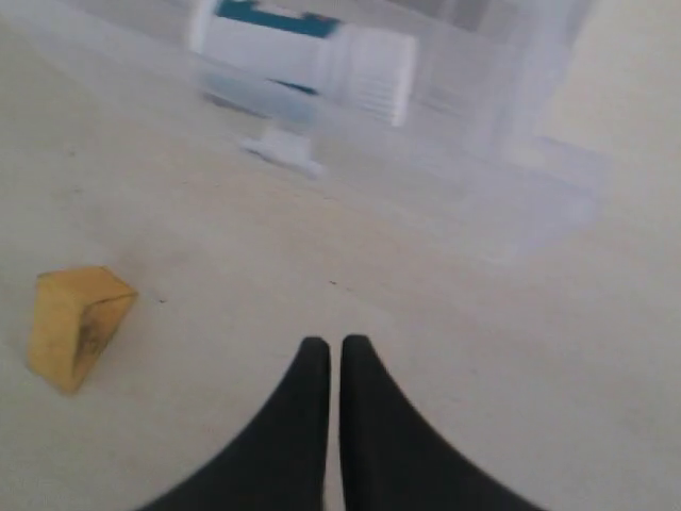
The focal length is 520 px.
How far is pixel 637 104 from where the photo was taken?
0.374 meters

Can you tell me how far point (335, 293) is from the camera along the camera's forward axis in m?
0.336

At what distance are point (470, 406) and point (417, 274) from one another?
0.085 m

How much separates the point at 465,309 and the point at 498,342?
0.028 meters

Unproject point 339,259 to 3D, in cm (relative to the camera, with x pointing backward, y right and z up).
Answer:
(-34.3, 0.1, -1.7)

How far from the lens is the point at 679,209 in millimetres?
349

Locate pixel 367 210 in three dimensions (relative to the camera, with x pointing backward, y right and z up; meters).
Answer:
(-0.353, 0.019, 0.016)

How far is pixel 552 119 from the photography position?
14.64 inches

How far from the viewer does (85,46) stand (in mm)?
397

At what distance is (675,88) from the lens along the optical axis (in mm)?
378

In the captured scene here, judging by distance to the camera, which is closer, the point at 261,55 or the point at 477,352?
the point at 261,55

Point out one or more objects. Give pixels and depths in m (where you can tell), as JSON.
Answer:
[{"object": "bottle", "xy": [310, 51], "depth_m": 0.165}, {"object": "white tab handle", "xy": [282, 147]}]

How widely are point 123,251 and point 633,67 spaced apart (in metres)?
0.380

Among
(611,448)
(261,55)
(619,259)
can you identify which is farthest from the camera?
(619,259)

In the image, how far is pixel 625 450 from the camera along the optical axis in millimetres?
304

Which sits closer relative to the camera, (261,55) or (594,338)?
(261,55)

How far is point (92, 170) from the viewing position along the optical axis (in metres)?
0.366

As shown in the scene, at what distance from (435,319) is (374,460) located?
26.5 cm
